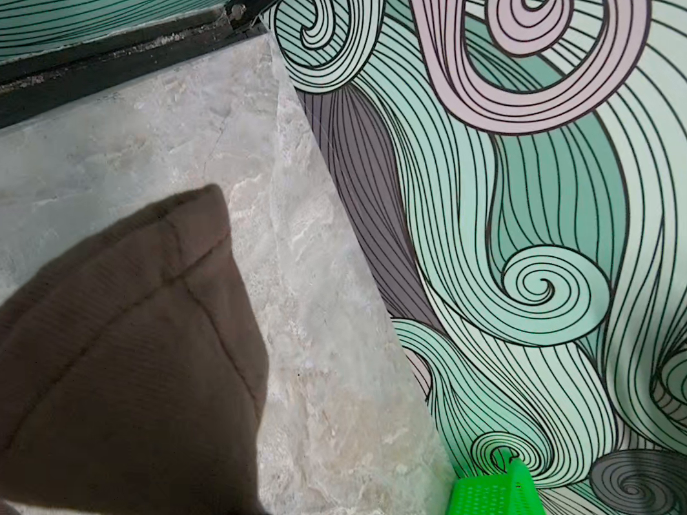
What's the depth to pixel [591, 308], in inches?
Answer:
23.7 in
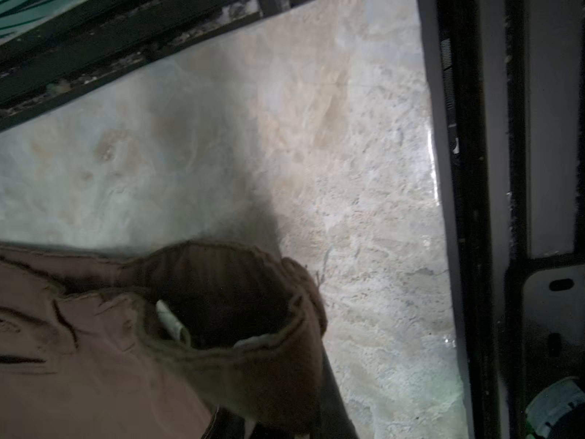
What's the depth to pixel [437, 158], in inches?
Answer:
4.9 in
